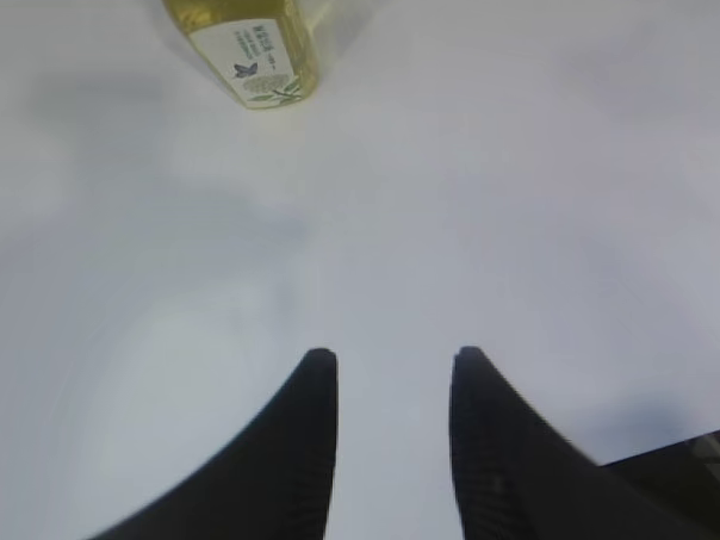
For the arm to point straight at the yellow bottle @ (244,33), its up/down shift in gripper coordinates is 6 centimeters up.
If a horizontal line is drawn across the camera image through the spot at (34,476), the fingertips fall above it.
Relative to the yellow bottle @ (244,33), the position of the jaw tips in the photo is lower.
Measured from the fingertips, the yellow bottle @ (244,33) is 24 centimeters away.
